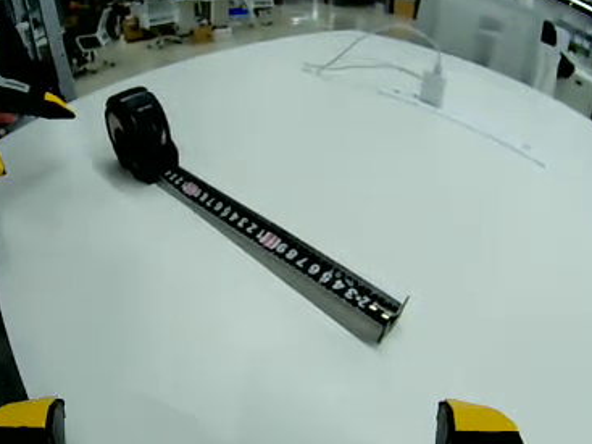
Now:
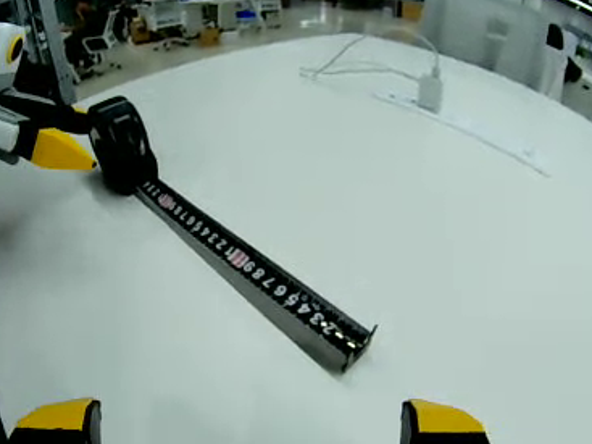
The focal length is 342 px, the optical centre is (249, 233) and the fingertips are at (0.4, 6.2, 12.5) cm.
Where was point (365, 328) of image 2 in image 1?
[397, 300]
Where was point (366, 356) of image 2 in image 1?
[399, 325]
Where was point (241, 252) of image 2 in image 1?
[272, 235]
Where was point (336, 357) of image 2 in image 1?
[372, 328]
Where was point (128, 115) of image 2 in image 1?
[150, 105]
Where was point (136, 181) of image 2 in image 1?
[158, 170]
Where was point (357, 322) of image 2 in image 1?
[389, 295]
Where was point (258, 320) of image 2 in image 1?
[292, 298]
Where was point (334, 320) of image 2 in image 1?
[368, 294]
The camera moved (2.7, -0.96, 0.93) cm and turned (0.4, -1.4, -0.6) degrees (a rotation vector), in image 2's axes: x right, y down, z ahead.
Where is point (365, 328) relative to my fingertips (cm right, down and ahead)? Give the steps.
Same point in image 1: (397, 300)
Lens distortion: too large to triangulate
Estimated depth ≈ 18.9 cm
Right of the camera ≈ 6.8 cm
Down from the camera ≈ 5.6 cm
From the fingertips = (right, down, depth) − fingertips = (6.8, 5.6, 18.9) − (0.4, 6.2, 12.5) = (6.4, -0.6, 6.4) cm
Between the fingers? no
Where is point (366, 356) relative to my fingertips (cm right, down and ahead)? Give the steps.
Same point in image 1: (399, 325)
Lens distortion: too large to triangulate
Estimated depth ≈ 17.7 cm
Right of the camera ≈ 6.6 cm
Down from the camera ≈ 6.9 cm
From the fingertips = (right, down, depth) − fingertips = (6.6, 6.9, 17.7) − (0.4, 6.2, 12.5) = (6.2, 0.7, 5.2) cm
Between the fingers? no
